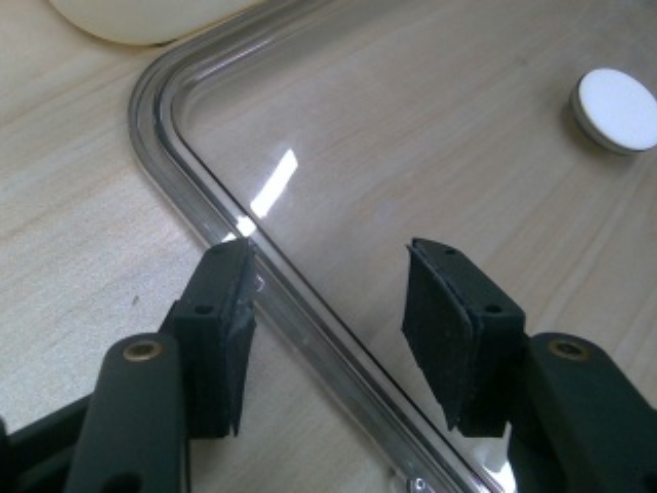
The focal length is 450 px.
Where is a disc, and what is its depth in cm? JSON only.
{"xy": [619, 107], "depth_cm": 17.3}
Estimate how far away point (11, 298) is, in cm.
10.1
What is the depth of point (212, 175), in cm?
12.5
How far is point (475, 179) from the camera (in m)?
0.150
